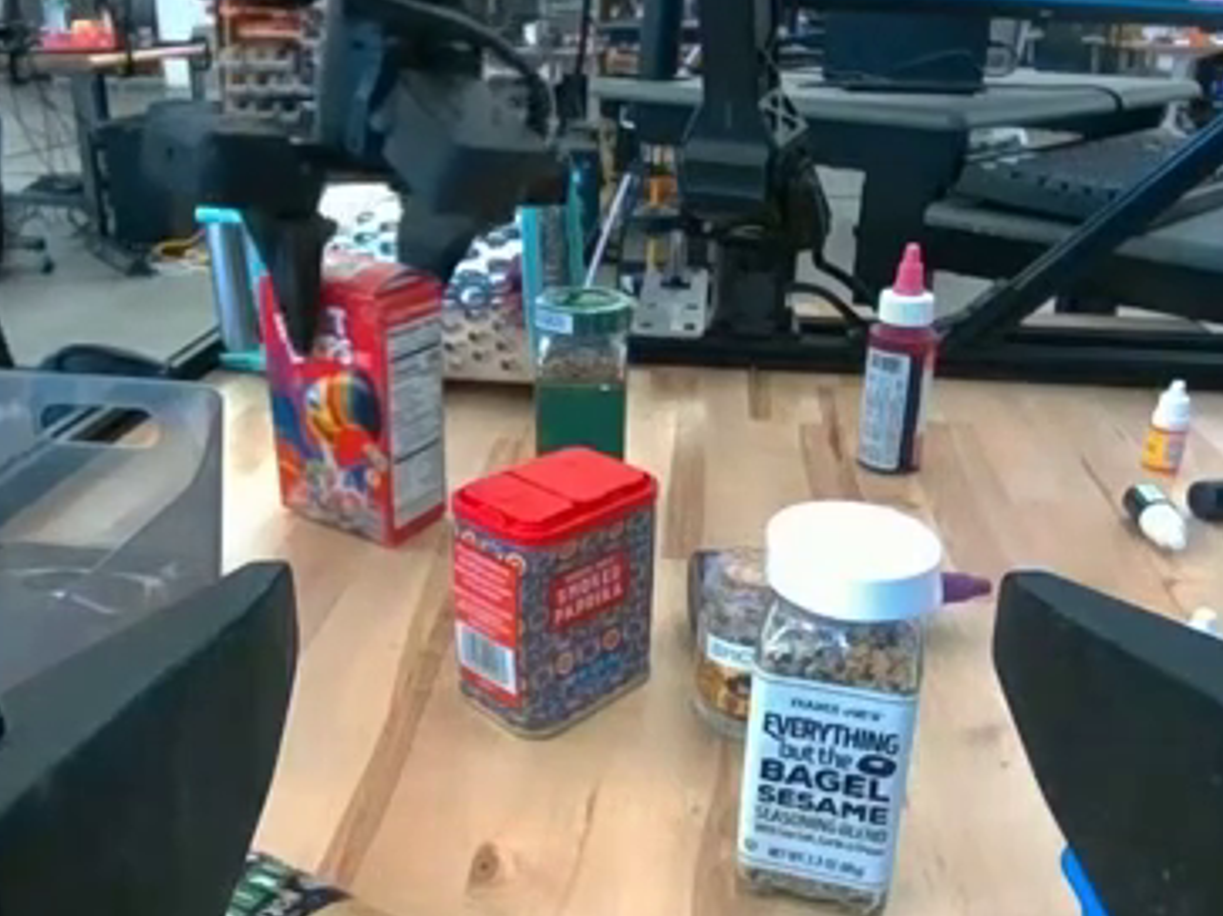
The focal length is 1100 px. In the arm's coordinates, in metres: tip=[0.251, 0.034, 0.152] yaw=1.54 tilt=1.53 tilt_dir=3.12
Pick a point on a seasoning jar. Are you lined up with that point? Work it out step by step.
Seasoning jar: pixel (843, 712)
Spot straight below the gripper: below the image
Gap right in the image ≈ 0.070 m
Gap up in the image ≈ 0.158 m
Image right, in the arm's axes = (cos(yaw), sin(yaw)) = (cos(1.54), sin(1.54)) = (0.031, 1.000)
Image up, in the arm's axes = (-sin(yaw), cos(yaw)) = (-1.000, 0.031)
Move = gap right × image right + gap up × image up = 0.070 × (0.031, 1.000) + 0.158 × (-1.000, 0.031) = (-0.156, 0.075) m
Target = tip + move = (0.251, 0.034) + (-0.156, 0.075) = (0.095, 0.109) m
Distance to move = √((-0.156)² + 0.075²) = 0.173 m
Lined up (within 0.02 m)? 0.173 ≥ 0.02, so no
